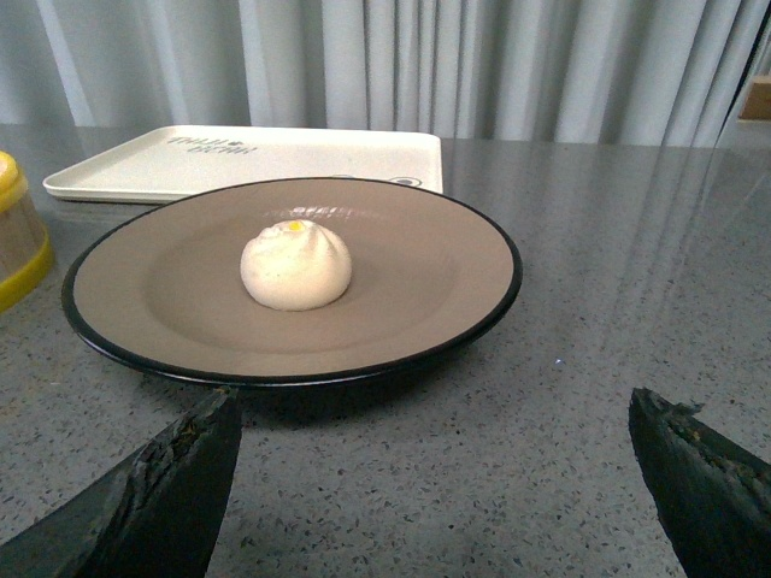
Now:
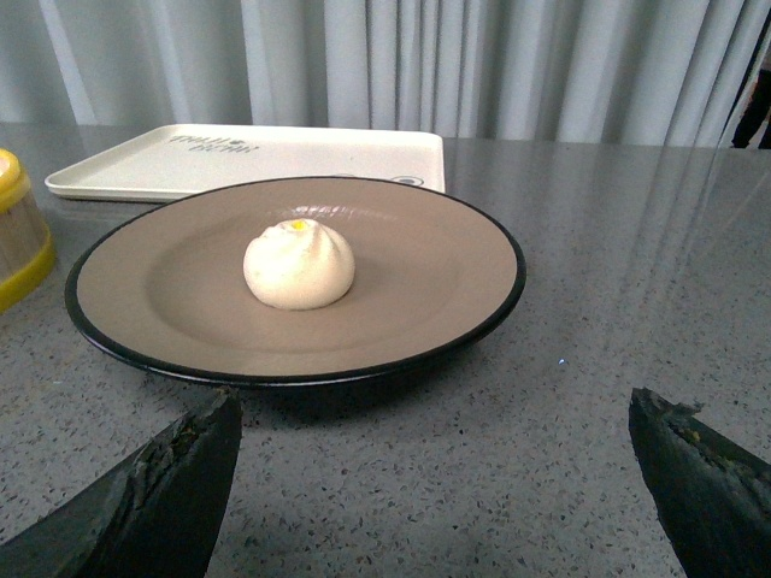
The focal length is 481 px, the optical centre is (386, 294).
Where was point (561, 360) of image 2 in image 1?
[558, 360]
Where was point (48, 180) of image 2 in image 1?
[46, 181]
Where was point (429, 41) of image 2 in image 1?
[427, 42]
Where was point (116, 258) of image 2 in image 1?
[113, 259]
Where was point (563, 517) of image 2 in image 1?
[559, 516]
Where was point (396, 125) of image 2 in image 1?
[395, 126]
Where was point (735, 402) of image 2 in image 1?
[731, 402]
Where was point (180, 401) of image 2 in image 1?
[176, 402]
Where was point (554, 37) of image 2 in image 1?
[552, 38]
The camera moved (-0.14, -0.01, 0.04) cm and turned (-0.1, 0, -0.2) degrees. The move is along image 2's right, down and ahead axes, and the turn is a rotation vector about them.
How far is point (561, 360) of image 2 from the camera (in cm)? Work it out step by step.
Match in image 1: (558, 360)
Lens distortion: small
Corrected for the turn = (558, 360) rotated by (0.1, 0, 0.2) degrees = (558, 360)
Parallax in x = 558 − 561 = -3 px, too small to triangulate
Depth by eye ≈ 25.0 cm
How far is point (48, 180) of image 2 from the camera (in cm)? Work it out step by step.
Match in image 1: (46, 181)
Lens distortion: small
Corrected for the turn = (46, 181) rotated by (0.1, 0, 0.2) degrees = (46, 179)
Parallax in x = 46 − 48 = -2 px, too small to triangulate
Depth by eye ≈ 45.0 cm
